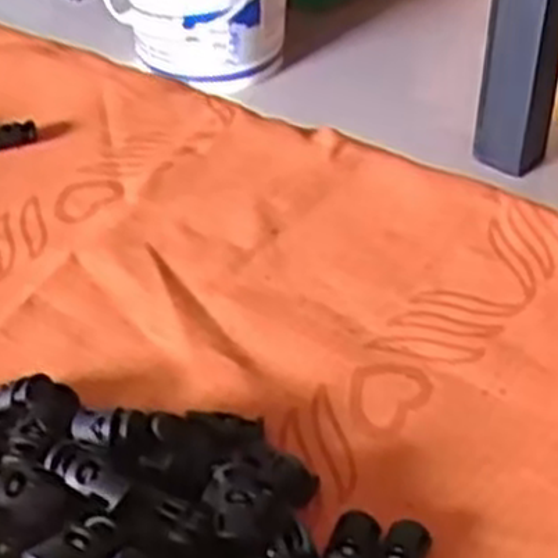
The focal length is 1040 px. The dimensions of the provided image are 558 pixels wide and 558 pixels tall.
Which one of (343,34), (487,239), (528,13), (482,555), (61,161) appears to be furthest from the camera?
(343,34)

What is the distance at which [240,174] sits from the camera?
1.584 ft

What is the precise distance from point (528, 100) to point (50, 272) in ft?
3.401

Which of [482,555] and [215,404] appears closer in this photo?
[482,555]

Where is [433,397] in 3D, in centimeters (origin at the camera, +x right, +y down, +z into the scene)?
(5.6, 4.3, 37.5)

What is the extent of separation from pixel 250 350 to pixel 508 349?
0.321ft

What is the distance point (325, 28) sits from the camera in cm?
163.0

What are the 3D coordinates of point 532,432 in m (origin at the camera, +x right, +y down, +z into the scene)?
(0.088, 0.054, 0.362)

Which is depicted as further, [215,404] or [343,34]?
[343,34]

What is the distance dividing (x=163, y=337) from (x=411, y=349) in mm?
96

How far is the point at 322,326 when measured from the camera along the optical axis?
40.4 cm

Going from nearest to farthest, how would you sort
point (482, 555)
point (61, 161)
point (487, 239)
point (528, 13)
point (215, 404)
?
point (482, 555) < point (215, 404) < point (487, 239) < point (61, 161) < point (528, 13)

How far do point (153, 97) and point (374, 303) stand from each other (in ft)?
0.630

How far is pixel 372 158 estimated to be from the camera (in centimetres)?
48.8

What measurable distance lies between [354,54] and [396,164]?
121.0cm

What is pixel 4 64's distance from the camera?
569 mm

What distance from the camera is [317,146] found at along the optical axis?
49.6 cm

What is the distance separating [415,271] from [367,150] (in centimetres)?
8.5

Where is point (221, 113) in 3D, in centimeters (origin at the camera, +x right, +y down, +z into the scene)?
(-2.9, -8.3, 52.1)

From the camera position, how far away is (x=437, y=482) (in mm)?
345

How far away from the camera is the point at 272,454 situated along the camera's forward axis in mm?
344

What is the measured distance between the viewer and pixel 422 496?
0.340 m

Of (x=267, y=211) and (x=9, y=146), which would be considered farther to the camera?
(x=9, y=146)
